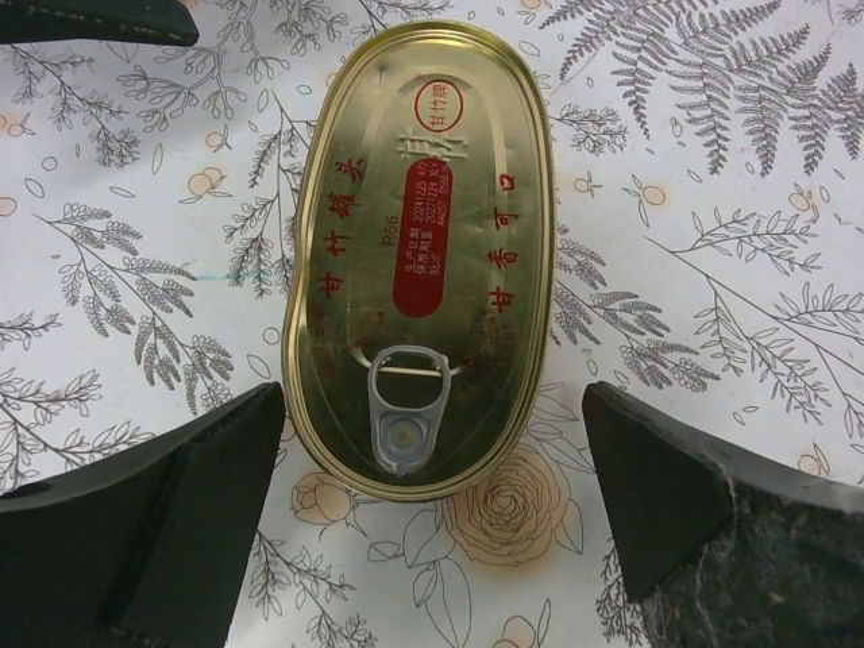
Horizontally in the photo, is the path from the fern-print cloth at pixel (706, 118) to the oval tin at pixel (419, 316) to the right or to the left?
A. left
B. right
A.
which way does the fern-print cloth at pixel (706, 118) move in the image to get to the oval tin at pixel (419, 316), up or down?
A. up
B. down
B.
Would a robot that picked up the oval tin at pixel (419, 316) and carried it to the fern-print cloth at pixel (706, 118) need to move it farther from the camera or closer to the camera?
A. closer
B. farther
B.
